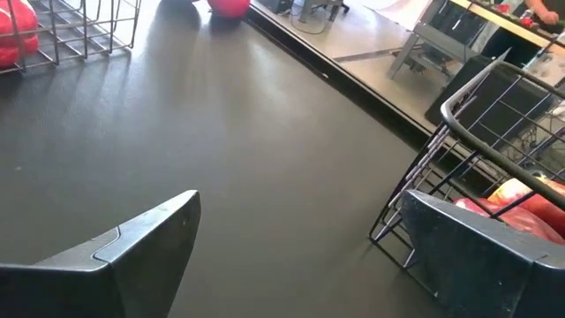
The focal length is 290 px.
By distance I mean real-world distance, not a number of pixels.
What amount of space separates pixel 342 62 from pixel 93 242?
9.604 ft

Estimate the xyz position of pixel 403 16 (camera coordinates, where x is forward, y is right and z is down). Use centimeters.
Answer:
(361.7, 155.6, -177.6)

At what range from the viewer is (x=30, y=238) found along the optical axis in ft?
0.513

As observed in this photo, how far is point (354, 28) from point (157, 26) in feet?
11.911

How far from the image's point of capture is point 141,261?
0.228 feet

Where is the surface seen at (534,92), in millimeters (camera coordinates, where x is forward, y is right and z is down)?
(280, 249, -63)

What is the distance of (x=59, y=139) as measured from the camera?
0.678 feet

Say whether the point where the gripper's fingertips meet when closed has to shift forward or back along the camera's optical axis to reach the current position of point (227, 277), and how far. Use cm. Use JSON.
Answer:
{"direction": "forward", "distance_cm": 6.7}

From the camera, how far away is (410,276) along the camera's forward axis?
221 millimetres

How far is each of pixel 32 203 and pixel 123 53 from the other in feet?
0.639

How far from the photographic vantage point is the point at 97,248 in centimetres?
6.4

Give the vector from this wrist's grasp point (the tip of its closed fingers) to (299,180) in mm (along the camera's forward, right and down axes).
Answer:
(147, 6, 3)

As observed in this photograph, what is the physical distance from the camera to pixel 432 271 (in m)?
0.091

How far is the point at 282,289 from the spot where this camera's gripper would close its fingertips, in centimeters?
9.9

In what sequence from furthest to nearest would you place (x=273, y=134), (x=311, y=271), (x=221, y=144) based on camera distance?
1. (x=273, y=134)
2. (x=221, y=144)
3. (x=311, y=271)

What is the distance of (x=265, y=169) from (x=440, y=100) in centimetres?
256.8

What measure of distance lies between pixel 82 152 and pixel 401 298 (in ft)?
0.826

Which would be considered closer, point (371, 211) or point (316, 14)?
point (371, 211)

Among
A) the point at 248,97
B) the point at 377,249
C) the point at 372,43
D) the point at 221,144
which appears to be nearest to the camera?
the point at 377,249

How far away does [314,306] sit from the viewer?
0.595ft

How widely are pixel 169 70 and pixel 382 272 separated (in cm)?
28.4

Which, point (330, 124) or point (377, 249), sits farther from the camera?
point (330, 124)

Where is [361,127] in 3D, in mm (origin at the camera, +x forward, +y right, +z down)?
(353, 99, -35)

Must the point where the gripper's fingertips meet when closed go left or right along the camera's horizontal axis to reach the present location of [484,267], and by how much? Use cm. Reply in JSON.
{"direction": "right", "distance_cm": 4.0}

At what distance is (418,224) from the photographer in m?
0.096

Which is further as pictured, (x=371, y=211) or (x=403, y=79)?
(x=403, y=79)

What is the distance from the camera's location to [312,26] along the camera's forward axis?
10.296 ft
